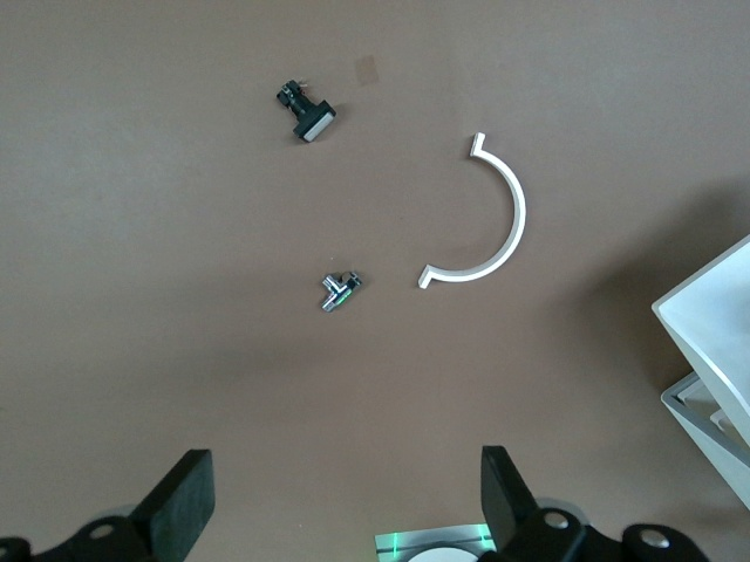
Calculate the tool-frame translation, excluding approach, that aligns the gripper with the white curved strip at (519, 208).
right: 0.177 meters, up: 0.121 meters
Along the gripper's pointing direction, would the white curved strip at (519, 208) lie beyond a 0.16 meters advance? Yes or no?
yes
